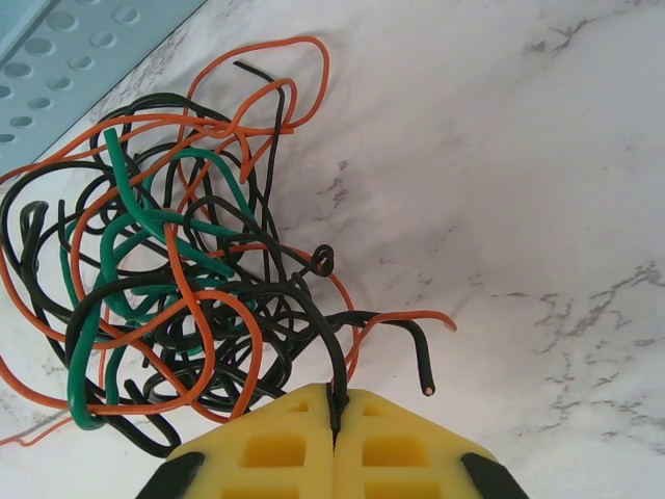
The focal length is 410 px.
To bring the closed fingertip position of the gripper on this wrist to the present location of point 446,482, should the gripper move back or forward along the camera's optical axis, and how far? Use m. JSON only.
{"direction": "back", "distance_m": 0.036}

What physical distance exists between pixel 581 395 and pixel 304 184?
107 mm

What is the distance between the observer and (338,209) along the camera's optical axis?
14.1 cm

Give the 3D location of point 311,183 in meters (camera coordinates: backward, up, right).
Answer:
(-0.146, 0.025, -0.008)

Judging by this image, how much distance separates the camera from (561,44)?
11.3 cm

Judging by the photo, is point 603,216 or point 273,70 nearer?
point 603,216

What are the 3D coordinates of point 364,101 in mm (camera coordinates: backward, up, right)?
(-137, 51, 11)

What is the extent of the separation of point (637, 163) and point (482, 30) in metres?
0.057

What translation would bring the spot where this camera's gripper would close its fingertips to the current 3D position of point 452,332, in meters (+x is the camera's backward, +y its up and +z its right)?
(-0.032, 0.011, 0.036)

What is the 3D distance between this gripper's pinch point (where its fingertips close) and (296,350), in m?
0.034

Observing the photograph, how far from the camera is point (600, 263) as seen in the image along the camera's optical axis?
0.109m

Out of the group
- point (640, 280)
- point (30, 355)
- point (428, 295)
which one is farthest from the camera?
point (30, 355)

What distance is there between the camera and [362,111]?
13.8 cm

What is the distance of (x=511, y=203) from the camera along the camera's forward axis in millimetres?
118

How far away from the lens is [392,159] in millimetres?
133

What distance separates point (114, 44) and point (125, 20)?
1.3cm

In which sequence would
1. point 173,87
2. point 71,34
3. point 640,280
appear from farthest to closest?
point 173,87
point 71,34
point 640,280

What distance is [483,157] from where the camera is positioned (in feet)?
0.398

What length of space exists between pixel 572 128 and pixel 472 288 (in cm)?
5.2

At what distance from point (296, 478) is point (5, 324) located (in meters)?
0.247

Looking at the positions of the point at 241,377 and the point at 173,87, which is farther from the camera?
the point at 173,87

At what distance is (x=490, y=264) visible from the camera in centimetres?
12.1

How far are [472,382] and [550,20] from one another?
10.6 cm

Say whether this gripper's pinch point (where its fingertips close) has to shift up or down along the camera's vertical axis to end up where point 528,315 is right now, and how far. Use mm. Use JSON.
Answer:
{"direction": "up", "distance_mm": 18}

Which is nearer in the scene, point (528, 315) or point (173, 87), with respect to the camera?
point (528, 315)

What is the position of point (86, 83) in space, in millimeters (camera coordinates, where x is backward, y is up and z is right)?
(-176, 73, -107)

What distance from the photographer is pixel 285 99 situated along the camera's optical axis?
0.492 ft
